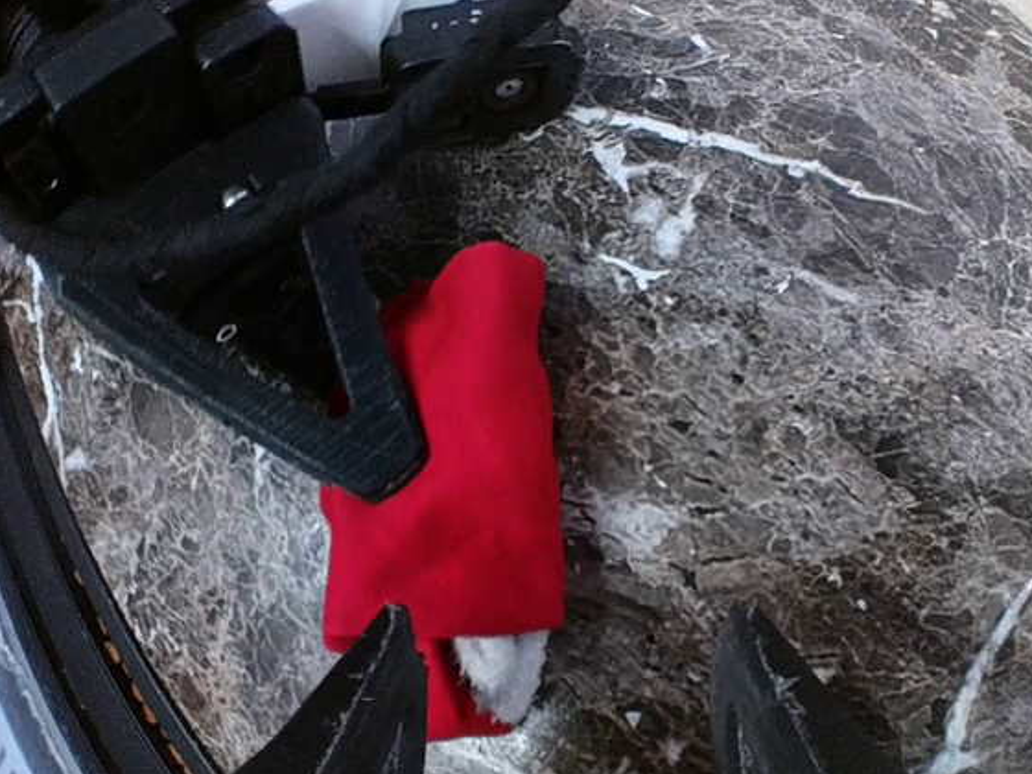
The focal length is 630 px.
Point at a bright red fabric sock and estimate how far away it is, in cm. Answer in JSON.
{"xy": [465, 548], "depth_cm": 11.2}
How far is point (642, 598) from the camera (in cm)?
13.2
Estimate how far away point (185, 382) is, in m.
0.10
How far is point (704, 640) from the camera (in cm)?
12.7
